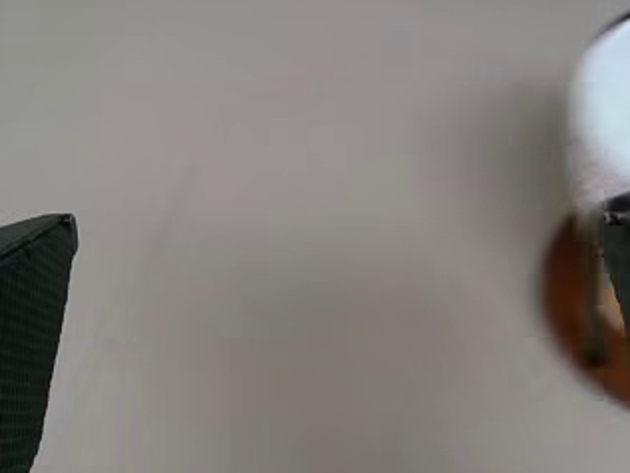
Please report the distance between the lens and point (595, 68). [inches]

10.8

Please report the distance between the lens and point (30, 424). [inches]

3.4

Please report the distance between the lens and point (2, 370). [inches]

3.0

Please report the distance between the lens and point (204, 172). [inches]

16.7

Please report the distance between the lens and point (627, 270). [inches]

4.1

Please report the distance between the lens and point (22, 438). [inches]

3.2

